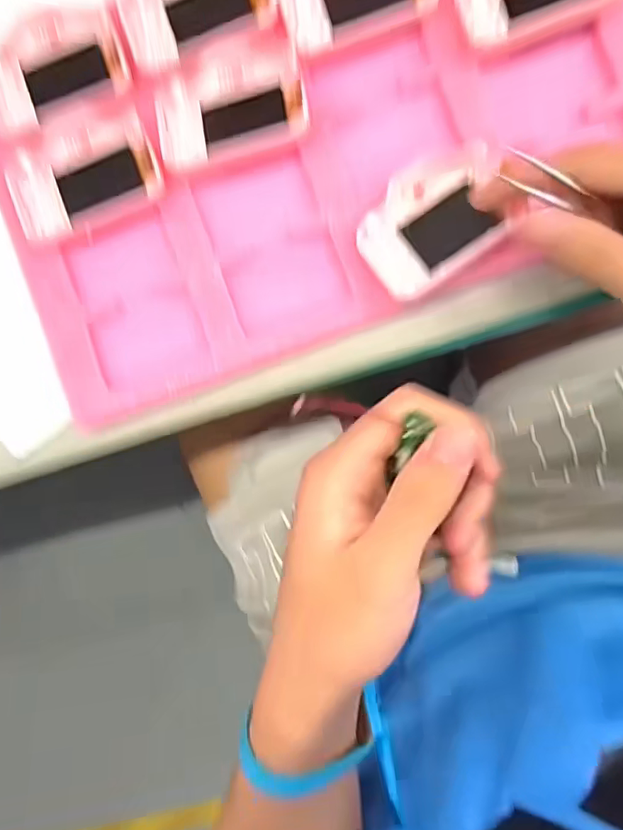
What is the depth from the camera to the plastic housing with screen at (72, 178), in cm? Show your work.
Opposite edges: (11, 202), (151, 148)
Actual span across the view ≈ 8.5 cm
Apparent span = √((151 − 11)² + (202 − 148)²) = 150 px
Focal length ≈ 570 px
Distance from the camera = focal length × actual span ÷ apparent span = 570 × 8.5 ÷ 150 = 32.3 cm
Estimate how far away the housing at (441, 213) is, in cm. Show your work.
Opposite edges: (361, 256), (498, 160)
Actual span across the view ≈ 9.1 cm
Apparent span = √((498 − 361)² + (256 − 160)²) = 167 px
Distance from the camera = focal length × actual span ÷ apparent span = 570 × 9.1 ÷ 167 = 31.1 cm
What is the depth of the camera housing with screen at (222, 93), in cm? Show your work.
Opposite edges: (157, 128), (301, 80)
Actual span across the view ≈ 8.3 cm
Apparent span = √((301 − 157)² + (128 − 80)²) = 152 px
Distance from the camera = focal length × actual span ÷ apparent span = 570 × 8.3 ÷ 152 = 31.1 cm
